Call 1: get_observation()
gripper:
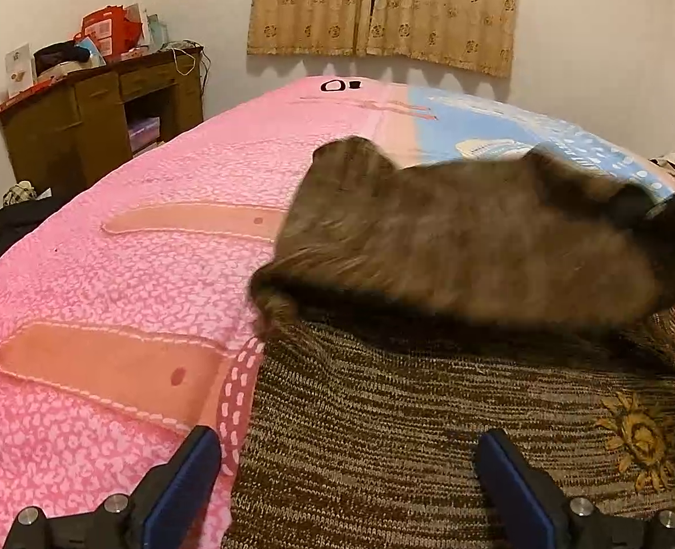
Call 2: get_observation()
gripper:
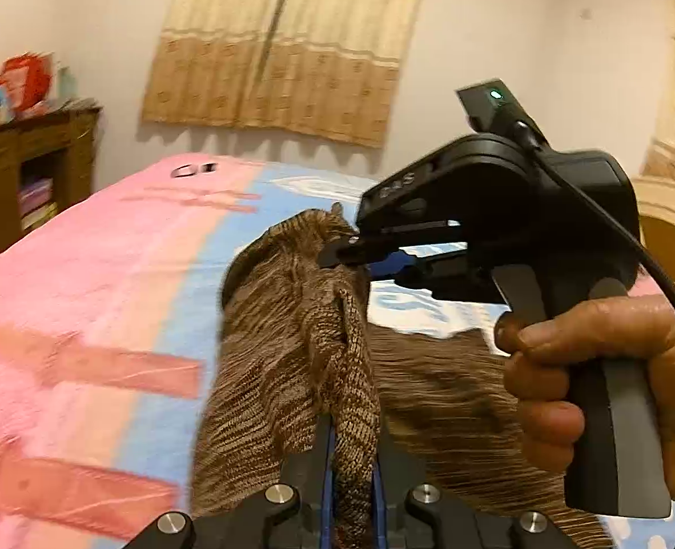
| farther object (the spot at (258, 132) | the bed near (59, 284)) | the spot at (258, 132) |
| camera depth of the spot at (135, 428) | 19 centimetres |
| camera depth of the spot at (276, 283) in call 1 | 14 centimetres |
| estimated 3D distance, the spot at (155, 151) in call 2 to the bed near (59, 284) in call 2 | 201 centimetres |
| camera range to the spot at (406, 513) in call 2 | 7 centimetres |
